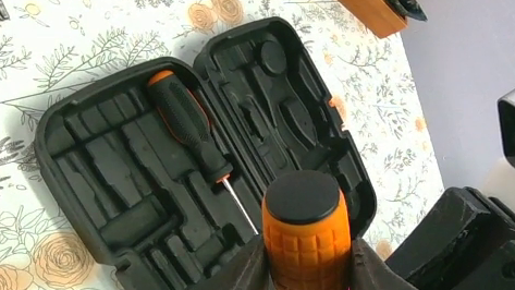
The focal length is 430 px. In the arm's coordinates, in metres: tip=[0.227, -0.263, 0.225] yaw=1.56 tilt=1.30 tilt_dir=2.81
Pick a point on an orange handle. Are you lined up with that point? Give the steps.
Orange handle: pixel (307, 238)
Spot straight below the gripper: (72, 275)
Gap right in the picture ≈ -0.023 m (measured in the arm's xy plane; from this camera angle, the point appears right of the landing spot)
Gap up in the picture ≈ -0.002 m
Picture right, in the arm's axes = (cos(yaw), sin(yaw)) = (cos(1.56), sin(1.56)) = (0.011, 1.000)
Picture up, in the arm's axes = (-sin(yaw), cos(yaw)) = (-1.000, 0.011)
Move = gap right × picture right + gap up × picture up = -0.023 × (0.011, 1.000) + (-0.002) × (-1.000, 0.011) = (0.002, -0.023) m
Goal = tip + move = (0.227, -0.263) + (0.002, -0.023) = (0.229, -0.286) m
Distance to move = √(0.002² + (-0.023)²) = 0.023 m
Lined up (within 0.02 m)? 0.023 ≥ 0.02, so no
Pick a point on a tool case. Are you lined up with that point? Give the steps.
Tool case: pixel (131, 189)
Spot straight below the gripper: (72, 275)
Gap right in the picture ≈ 0.020 m
Gap up in the picture ≈ 0.060 m
Picture right, in the arm's axes = (cos(yaw), sin(yaw)) = (cos(1.56), sin(1.56)) = (0.011, 1.000)
Picture up, in the arm's axes = (-sin(yaw), cos(yaw)) = (-1.000, 0.011)
Move = gap right × picture right + gap up × picture up = 0.020 × (0.011, 1.000) + 0.060 × (-1.000, 0.011) = (-0.060, 0.021) m
Goal = tip + move = (0.227, -0.263) + (-0.060, 0.021) = (0.167, -0.242) m
Distance to move = √((-0.060)² + 0.021²) = 0.064 m
Lined up (within 0.02 m)? 0.064 ≥ 0.02, so no
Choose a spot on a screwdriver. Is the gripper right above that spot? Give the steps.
Screwdriver: pixel (181, 110)
Spot straight below the gripper: (72, 275)
Gap right in the picture ≈ 0.048 m
Gap up in the picture ≈ 0.129 m
Picture right, in the arm's axes = (cos(yaw), sin(yaw)) = (cos(1.56), sin(1.56)) = (0.011, 1.000)
Picture up, in the arm's axes = (-sin(yaw), cos(yaw)) = (-1.000, 0.011)
Move = gap right × picture right + gap up × picture up = 0.048 × (0.011, 1.000) + 0.129 × (-1.000, 0.011) = (-0.128, 0.049) m
Goal = tip + move = (0.227, -0.263) + (-0.128, 0.049) = (0.099, -0.214) m
Distance to move = √((-0.128)² + 0.049²) = 0.137 m
Lined up (within 0.02 m)? 0.137 ≥ 0.02, so no
